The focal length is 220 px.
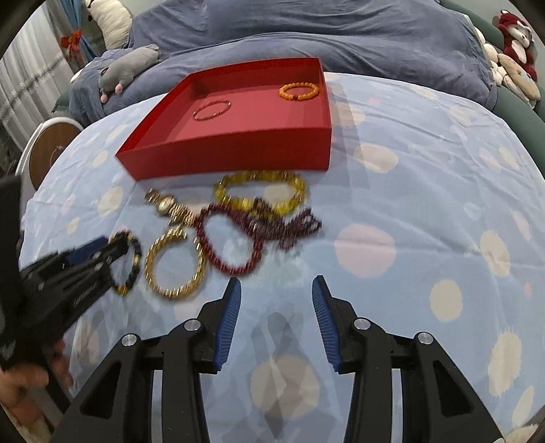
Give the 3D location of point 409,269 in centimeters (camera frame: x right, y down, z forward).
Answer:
(10.3, 3.6, 13.8)

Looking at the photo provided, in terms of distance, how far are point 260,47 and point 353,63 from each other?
37.5 cm

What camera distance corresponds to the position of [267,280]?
15.3 cm

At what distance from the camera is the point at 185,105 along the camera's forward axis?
32.8 cm

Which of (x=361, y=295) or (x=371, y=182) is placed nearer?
(x=361, y=295)

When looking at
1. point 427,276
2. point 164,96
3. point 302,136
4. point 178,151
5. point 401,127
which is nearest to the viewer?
point 427,276

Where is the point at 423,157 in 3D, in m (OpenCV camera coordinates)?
(0.170, -0.074, 0.197)

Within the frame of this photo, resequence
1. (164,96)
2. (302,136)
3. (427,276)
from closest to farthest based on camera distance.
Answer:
1. (427,276)
2. (302,136)
3. (164,96)

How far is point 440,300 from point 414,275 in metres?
0.031

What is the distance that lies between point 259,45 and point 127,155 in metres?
0.828

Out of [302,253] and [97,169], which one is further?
[97,169]

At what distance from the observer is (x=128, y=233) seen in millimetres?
196

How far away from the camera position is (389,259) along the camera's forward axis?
146 millimetres

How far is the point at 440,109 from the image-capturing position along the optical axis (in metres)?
0.258

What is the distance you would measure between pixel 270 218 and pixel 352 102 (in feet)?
0.763

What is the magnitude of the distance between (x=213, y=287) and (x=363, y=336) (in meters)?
0.118

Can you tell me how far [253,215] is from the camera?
0.590 feet

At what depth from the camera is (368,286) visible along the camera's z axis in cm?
13.8

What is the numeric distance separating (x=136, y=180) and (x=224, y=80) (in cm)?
24.1

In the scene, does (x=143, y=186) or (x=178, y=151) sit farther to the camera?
(x=143, y=186)

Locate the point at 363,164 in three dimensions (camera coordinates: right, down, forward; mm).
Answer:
(91, -57, 200)

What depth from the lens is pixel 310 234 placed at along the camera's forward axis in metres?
0.167

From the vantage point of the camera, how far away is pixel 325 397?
4.02 inches
